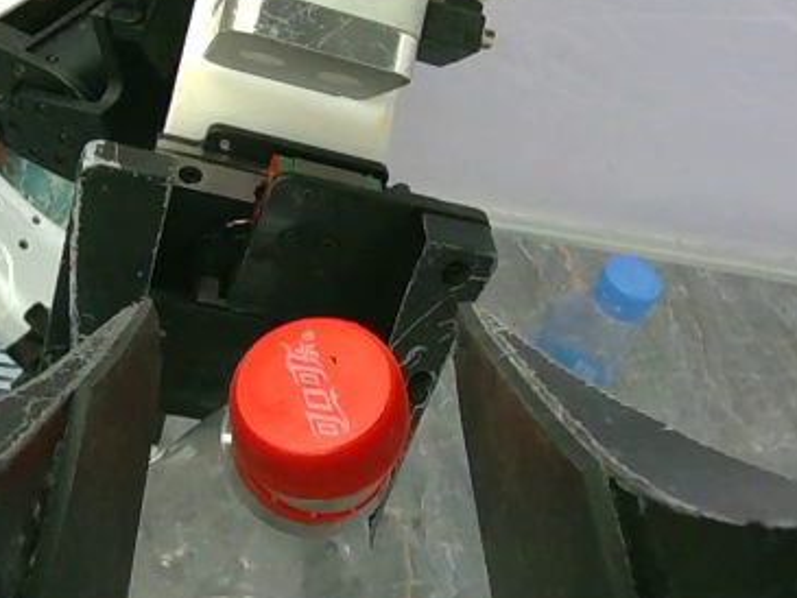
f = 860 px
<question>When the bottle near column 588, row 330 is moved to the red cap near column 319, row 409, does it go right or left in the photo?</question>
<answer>left</answer>
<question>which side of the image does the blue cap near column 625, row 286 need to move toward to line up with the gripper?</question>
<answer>left</answer>
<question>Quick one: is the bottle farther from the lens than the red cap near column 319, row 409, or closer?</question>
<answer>farther</answer>
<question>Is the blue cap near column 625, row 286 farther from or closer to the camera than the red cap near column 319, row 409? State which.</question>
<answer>farther</answer>
